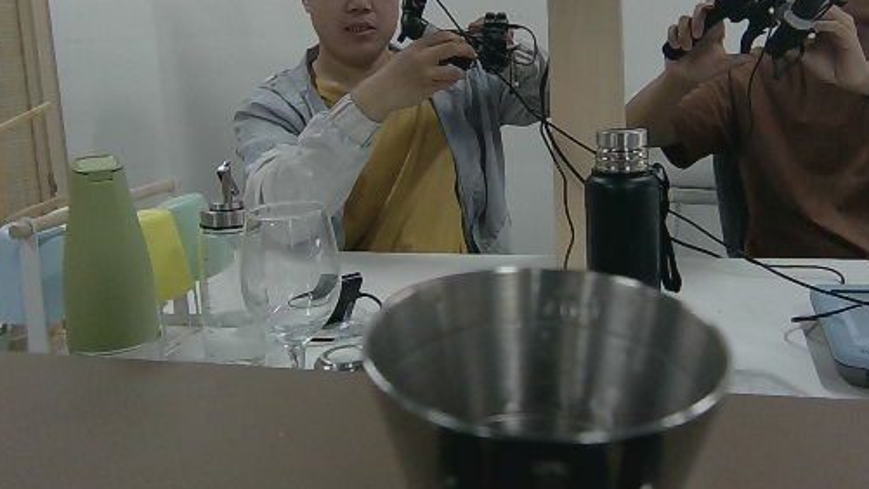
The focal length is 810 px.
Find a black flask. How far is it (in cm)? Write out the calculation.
Location: (623, 188)
Endpoints: (585, 208), (661, 208)
Apparent size = 661 - 585 = 76 px
True size: about 7.0 cm
Distance = focal length * true size / apparent size = 810 * 7.0 / 76 = 74.6 cm
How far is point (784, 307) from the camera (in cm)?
92.1
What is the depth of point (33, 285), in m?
0.722
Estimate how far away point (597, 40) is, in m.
1.050
